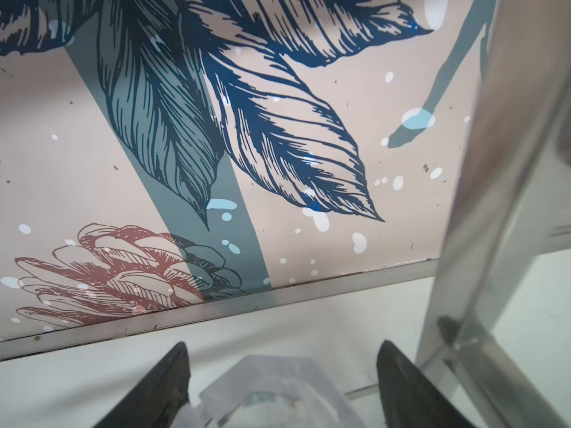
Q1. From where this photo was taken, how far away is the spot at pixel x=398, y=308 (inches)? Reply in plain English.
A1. Around 9.6 inches.

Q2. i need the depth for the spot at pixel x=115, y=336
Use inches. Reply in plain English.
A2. The camera is 11.0 inches from the spot at pixel x=115, y=336.

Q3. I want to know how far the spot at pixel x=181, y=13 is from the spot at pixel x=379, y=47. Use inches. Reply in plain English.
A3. They're about 5.5 inches apart.

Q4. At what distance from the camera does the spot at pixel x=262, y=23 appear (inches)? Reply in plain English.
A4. It's roughly 6.4 inches from the lens.

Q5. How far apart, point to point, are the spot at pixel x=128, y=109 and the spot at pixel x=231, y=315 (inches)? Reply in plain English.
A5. It comes to 8.2 inches.

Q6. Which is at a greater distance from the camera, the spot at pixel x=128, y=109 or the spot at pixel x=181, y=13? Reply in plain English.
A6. I'd go with the spot at pixel x=128, y=109.

